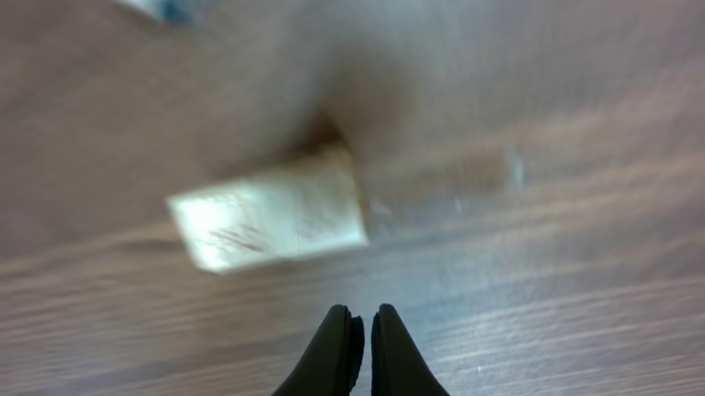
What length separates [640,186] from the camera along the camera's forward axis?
14.6 cm

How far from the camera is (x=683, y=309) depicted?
0.536 ft

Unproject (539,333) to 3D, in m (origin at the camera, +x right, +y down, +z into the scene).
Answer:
(0.089, 0.065, 0.171)

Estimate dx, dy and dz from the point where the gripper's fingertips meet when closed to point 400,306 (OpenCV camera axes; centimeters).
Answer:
(2.3, 1.7, 7.4)

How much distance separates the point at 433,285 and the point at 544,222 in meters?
0.055

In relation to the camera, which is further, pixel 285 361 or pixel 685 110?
pixel 285 361

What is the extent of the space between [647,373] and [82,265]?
11.06 inches

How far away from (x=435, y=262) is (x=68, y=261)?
17.3 centimetres

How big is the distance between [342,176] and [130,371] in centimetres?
16.8

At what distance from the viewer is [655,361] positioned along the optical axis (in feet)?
0.568

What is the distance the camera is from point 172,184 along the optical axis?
0.154m

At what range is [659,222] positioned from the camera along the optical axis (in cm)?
15.0

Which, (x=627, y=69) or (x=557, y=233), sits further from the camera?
(x=557, y=233)

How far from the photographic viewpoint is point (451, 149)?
0.473 feet

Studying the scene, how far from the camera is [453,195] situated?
0.150 meters

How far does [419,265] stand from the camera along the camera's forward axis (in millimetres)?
162

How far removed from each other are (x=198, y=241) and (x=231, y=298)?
0.054 m

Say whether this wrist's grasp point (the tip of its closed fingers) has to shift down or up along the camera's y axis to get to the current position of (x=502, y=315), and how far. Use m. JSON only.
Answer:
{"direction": "down", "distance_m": 0.021}

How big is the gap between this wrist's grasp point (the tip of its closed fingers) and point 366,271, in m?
0.069

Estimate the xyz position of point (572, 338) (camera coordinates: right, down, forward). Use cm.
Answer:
(10.6, 6.7, 17.1)

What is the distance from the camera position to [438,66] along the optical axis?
134 millimetres

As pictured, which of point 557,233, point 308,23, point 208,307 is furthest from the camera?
point 208,307

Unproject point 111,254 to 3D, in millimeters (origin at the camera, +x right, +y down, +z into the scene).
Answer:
(-114, 26, 167)

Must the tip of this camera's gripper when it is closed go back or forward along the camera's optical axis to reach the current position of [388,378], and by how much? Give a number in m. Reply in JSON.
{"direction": "back", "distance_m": 0.035}

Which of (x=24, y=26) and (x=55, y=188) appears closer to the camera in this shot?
(x=24, y=26)

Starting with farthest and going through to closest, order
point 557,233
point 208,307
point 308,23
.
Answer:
point 208,307 > point 557,233 > point 308,23

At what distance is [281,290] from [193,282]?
4.2 centimetres
